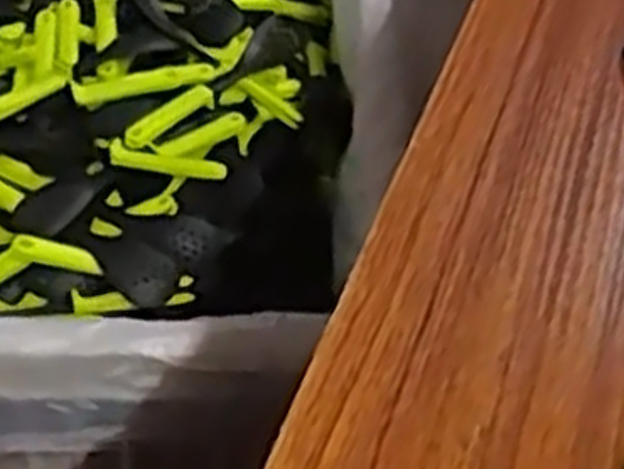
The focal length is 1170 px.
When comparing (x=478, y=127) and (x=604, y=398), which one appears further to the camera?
(x=478, y=127)

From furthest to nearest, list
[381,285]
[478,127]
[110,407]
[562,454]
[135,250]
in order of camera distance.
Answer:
[135,250] → [110,407] → [478,127] → [381,285] → [562,454]

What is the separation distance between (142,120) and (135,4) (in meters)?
0.13

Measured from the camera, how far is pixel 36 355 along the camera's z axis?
0.64 metres

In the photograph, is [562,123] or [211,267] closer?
[562,123]

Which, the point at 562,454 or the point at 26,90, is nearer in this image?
the point at 562,454

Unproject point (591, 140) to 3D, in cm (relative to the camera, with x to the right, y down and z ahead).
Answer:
(11.4, -3.8, 47.4)

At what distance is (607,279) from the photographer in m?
0.42

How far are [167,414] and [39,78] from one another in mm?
273

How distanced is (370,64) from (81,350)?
0.30 meters

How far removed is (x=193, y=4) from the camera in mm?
918

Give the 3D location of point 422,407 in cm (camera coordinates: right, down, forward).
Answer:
(3.6, 5.6, 37.5)

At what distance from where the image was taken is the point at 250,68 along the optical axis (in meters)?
0.89

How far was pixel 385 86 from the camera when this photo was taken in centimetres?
78.8

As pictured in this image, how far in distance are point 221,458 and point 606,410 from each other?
15.49 inches

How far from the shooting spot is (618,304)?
16.48 inches

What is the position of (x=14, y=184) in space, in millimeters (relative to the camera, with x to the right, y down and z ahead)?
(-197, -33, 781)

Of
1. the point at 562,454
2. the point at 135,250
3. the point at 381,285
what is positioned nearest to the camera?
the point at 562,454

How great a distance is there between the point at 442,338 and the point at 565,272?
0.199ft

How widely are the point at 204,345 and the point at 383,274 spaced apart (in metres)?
0.24

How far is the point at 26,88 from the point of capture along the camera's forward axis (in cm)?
80.9

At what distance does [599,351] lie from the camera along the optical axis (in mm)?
402

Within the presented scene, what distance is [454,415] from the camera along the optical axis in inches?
14.68
